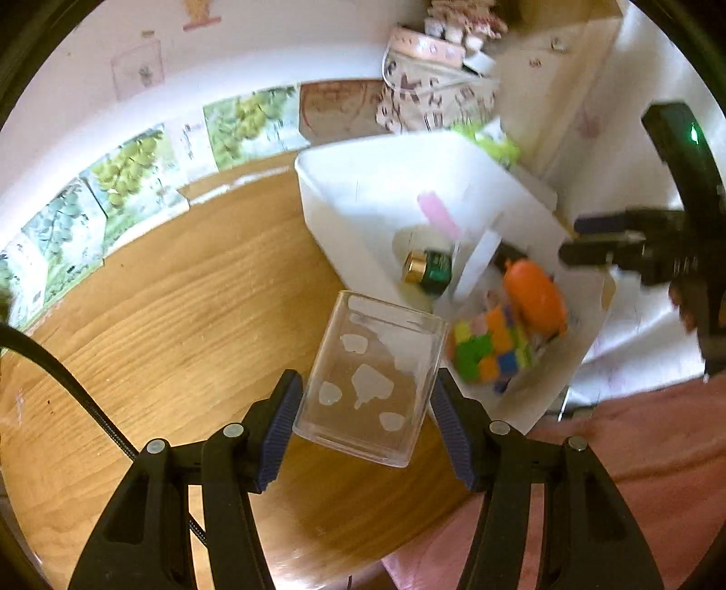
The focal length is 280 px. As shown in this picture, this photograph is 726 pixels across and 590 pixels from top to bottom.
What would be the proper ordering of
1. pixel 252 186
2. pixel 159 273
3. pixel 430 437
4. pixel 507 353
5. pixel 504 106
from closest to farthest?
pixel 507 353, pixel 430 437, pixel 159 273, pixel 252 186, pixel 504 106

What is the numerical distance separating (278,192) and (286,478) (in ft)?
1.108

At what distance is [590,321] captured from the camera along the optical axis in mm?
251

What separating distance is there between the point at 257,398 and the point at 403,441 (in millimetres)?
159

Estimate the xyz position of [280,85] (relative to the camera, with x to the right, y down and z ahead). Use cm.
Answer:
(-13.0, -33.9, 32.3)

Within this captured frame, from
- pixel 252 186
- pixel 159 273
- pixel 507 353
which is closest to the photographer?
pixel 507 353

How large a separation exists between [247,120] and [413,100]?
10.63 inches

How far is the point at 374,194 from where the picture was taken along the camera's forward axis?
357mm

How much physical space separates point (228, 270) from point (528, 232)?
0.368 meters

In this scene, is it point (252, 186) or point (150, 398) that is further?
point (252, 186)

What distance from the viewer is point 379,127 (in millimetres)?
467

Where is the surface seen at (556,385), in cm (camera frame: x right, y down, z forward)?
(15.8, 6.7, 18.2)

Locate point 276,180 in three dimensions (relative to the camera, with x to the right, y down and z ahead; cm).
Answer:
(-12.5, -17.4, 35.7)

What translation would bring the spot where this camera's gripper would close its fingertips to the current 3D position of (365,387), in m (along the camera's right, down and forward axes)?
(0.001, 0.003, -0.009)

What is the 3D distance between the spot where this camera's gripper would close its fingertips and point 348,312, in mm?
31

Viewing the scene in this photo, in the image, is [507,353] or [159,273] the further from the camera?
[159,273]

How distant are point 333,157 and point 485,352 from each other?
0.820 ft

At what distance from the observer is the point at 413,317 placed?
0.127 meters

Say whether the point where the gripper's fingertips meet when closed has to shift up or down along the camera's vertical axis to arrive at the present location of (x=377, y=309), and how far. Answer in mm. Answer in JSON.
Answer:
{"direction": "up", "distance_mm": 32}

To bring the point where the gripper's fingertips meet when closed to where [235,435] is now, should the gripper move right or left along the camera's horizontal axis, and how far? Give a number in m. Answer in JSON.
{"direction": "left", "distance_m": 0.039}

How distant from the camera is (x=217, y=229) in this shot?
0.997 ft

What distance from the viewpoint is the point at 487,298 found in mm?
278

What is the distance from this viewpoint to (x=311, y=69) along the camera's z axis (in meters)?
0.323

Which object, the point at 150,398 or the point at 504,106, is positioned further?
the point at 504,106

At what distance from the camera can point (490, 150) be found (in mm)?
381

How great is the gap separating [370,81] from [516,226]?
370 mm

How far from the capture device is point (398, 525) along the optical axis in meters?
0.184
